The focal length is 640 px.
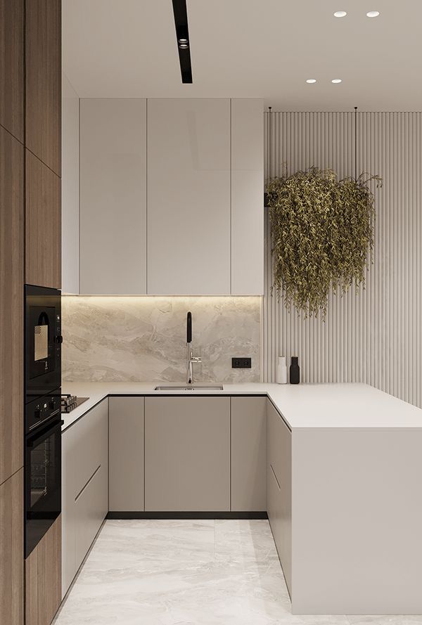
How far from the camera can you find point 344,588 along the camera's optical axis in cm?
276

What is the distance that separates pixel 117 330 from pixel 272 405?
1.36 m

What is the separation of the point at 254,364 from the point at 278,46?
2.10 meters

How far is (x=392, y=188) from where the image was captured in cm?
452

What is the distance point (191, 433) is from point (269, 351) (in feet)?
2.85

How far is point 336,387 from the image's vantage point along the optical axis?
168 inches

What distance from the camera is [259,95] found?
13.5 ft

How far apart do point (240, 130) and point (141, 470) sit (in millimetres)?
2283

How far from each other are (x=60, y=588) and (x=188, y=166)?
8.66 ft

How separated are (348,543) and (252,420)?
1.34 metres

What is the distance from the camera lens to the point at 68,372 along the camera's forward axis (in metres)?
4.50

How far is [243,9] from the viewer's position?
2.92 meters

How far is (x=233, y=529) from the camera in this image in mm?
3877

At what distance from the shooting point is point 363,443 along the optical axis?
9.08 ft

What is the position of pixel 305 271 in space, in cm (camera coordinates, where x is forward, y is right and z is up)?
(432, 64, 27)

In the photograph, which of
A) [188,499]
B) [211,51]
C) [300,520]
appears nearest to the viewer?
[300,520]

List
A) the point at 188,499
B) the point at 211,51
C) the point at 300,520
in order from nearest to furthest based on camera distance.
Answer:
the point at 300,520, the point at 211,51, the point at 188,499

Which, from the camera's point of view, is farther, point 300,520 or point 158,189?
point 158,189

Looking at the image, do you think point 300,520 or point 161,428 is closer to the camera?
point 300,520

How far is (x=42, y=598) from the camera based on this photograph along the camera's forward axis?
2391 millimetres

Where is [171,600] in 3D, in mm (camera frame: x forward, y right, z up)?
(2949, -179, -1322)

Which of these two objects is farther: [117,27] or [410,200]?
[410,200]

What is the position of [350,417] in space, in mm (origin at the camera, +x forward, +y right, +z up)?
(3020, 657, -493)
